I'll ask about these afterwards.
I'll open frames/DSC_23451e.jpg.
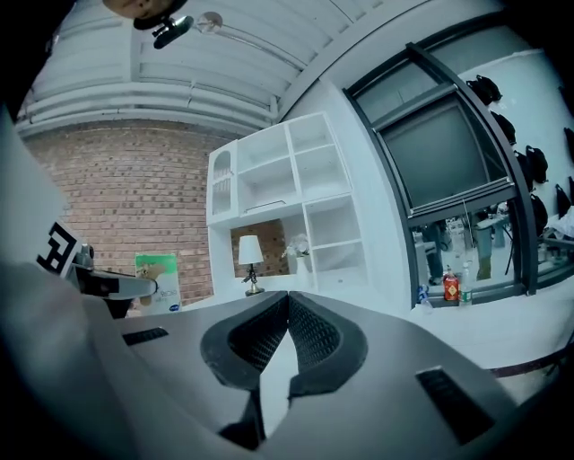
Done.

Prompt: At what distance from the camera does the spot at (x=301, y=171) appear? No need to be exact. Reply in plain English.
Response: Roughly 98 centimetres from the viewpoint.

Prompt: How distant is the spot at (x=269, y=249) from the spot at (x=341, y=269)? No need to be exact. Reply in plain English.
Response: Looks like 84 centimetres.

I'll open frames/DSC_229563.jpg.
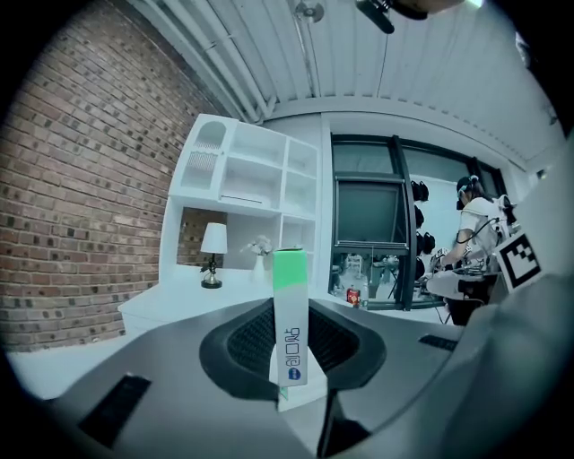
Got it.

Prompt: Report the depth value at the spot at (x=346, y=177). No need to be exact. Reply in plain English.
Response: 145 centimetres from the camera.

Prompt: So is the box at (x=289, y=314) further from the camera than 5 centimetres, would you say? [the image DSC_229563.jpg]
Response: yes

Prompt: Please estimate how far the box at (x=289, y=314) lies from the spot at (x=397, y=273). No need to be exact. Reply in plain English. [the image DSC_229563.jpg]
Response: Estimated: 180 centimetres.

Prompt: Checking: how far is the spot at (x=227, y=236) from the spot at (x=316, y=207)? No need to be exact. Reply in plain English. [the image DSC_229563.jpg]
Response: I'd say 104 centimetres.

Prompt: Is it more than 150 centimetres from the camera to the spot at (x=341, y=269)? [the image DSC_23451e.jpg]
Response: no

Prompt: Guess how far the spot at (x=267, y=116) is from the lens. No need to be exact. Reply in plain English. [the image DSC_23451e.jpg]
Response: That's 131 centimetres.

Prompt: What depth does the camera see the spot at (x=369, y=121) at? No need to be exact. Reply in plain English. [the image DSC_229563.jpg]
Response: Close to 126 centimetres.

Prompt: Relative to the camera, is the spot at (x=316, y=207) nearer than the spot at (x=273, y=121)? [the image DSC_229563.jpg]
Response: yes

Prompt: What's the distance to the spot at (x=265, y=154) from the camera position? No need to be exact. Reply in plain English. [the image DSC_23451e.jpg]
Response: The depth is 113 centimetres.

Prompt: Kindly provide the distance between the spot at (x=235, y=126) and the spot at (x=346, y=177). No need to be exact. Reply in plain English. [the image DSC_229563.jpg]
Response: Somewhere around 123 centimetres.

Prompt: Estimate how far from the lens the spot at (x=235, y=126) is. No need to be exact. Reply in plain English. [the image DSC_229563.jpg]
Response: Maybe 79 centimetres.

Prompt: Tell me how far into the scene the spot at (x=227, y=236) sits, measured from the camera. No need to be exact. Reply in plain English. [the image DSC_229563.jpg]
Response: Depth: 147 centimetres.

